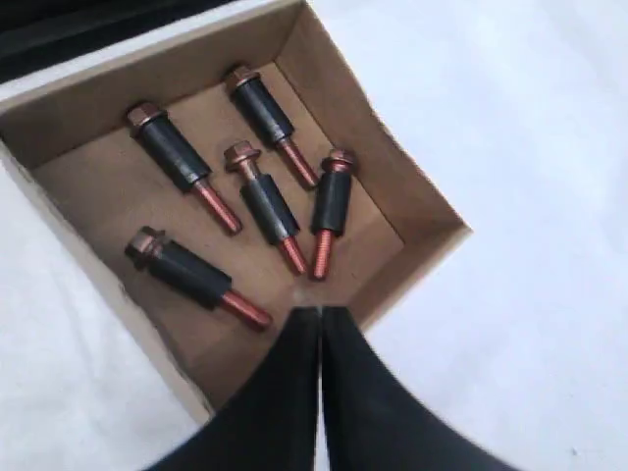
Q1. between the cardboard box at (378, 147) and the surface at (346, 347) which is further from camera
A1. I'd go with the cardboard box at (378, 147).

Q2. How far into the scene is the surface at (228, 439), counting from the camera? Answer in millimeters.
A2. That's 66mm.

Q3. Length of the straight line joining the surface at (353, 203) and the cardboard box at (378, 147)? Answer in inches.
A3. approx 1.5in

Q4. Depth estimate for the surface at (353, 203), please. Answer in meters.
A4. Somewhere near 0.267m.

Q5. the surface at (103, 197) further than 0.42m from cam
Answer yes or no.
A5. No.

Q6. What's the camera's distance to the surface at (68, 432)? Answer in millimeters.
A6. The surface at (68, 432) sits about 190mm away.

